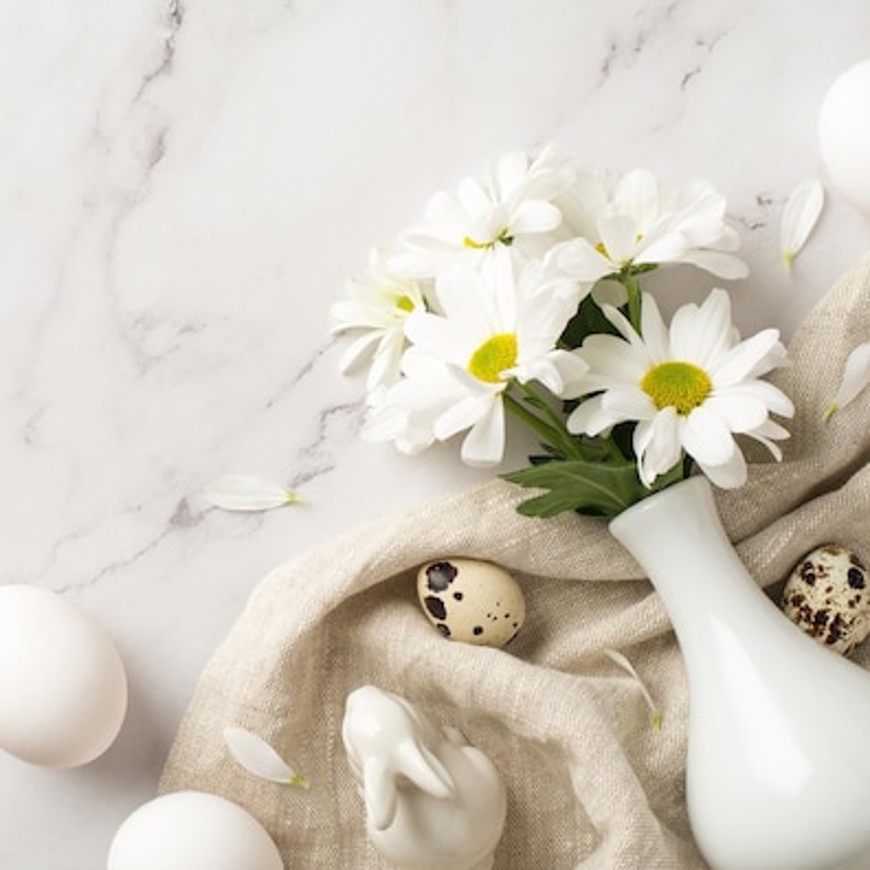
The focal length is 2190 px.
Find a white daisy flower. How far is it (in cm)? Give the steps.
Location: (684, 389)
Endpoints: (570, 383), (794, 407)
Apparent span = √((794 - 570)² + (407 - 383)²) = 225 px
Physical span ≈ 6.4 cm
Depth = focal length · physical span / apparent span = 2190 · 6.4 / 225 = 62.3 cm
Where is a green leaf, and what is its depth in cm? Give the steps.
Location: (581, 488)
Endpoints: (506, 480), (677, 477)
Apparent span = √((677 - 506)² + (480 - 477)²) = 171 px
Physical span ≈ 5.0 cm
Depth = focal length · physical span / apparent span = 2190 · 5.0 / 171 = 64.0 cm
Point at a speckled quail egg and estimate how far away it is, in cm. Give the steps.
Location: (471, 600)
Endpoints: (418, 574), (521, 625)
Apparent span = √((521 - 418)² + (625 - 574)²) = 115 px
Physical span ≈ 3.4 cm
Depth = focal length · physical span / apparent span = 2190 · 3.4 / 115 = 64.7 cm
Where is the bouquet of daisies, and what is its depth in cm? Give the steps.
Location: (565, 335)
Endpoints: (354, 282), (789, 400)
Apparent span = √((789 - 354)² + (400 - 282)²) = 451 px
Physical span ≈ 12.9 cm
Depth = focal length · physical span / apparent span = 2190 · 12.9 / 451 = 62.6 cm
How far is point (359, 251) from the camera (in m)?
0.677
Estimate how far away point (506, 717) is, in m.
0.647
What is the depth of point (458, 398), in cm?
61.7
